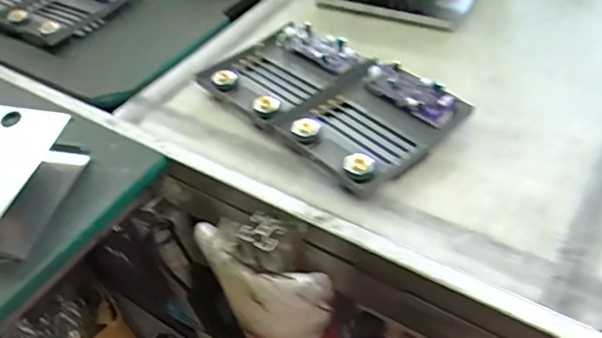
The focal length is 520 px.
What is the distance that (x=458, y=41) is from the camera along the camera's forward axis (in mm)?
751

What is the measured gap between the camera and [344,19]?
0.840 metres

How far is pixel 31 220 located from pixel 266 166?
10.34 inches

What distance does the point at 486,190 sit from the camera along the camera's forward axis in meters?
0.537

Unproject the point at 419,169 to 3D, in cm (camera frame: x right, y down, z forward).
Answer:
(13.0, 0.0, 57.0)

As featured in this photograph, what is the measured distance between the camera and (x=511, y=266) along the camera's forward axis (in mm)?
472

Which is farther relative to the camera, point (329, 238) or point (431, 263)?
point (329, 238)

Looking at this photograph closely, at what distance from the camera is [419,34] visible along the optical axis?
2.520ft

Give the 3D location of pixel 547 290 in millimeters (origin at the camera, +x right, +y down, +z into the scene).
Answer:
(212, 105, 448)

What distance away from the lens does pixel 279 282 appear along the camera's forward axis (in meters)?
0.547

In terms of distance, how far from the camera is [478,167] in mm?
555

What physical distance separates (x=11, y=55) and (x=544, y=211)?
811 millimetres

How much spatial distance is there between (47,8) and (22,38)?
79 millimetres

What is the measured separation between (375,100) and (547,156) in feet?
0.670

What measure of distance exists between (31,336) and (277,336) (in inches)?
22.10

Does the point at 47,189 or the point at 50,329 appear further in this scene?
the point at 50,329

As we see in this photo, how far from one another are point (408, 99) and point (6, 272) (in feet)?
1.549

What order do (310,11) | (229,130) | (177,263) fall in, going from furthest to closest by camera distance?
1. (310,11)
2. (177,263)
3. (229,130)

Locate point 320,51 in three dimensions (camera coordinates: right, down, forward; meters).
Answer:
(0.027, -0.163, 0.720)

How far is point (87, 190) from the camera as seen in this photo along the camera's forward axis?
0.596 meters

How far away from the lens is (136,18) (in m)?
0.909

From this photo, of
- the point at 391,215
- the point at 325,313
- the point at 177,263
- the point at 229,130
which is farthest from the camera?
the point at 177,263

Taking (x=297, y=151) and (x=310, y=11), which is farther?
(x=310, y=11)
